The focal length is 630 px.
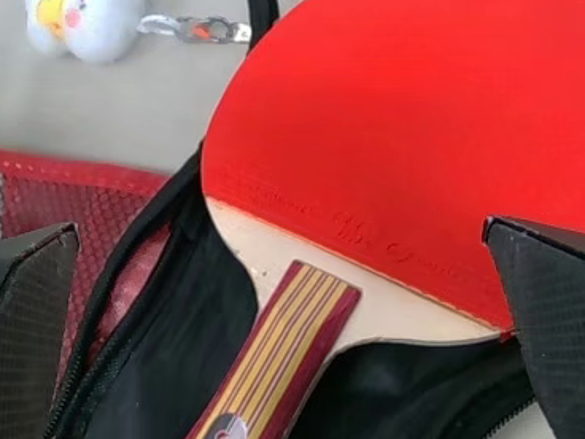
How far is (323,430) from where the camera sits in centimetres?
20.6

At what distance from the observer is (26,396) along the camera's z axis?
7.8 cm

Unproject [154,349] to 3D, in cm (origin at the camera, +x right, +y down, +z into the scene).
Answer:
(-5.1, 4.8, 22.9)

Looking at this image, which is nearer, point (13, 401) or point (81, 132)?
point (13, 401)

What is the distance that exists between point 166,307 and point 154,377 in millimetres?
25

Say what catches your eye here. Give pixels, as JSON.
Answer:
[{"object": "case", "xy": [189, 415]}, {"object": "table tennis paddle", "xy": [428, 115]}]

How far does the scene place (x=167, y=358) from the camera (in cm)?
22.8

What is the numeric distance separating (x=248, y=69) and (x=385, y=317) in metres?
0.12

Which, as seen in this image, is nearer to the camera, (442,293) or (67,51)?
(442,293)

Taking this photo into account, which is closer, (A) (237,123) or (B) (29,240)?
(B) (29,240)

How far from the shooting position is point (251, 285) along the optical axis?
23.7 centimetres

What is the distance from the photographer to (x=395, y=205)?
0.23 m

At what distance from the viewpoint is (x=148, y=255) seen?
24.2 centimetres

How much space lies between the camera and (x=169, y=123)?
0.943 ft

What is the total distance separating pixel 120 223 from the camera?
9.99 inches

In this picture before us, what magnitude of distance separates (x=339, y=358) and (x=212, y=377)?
1.82 inches

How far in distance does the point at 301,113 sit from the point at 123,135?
91 millimetres

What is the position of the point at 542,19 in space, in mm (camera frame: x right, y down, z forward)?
(95, -77, 248)
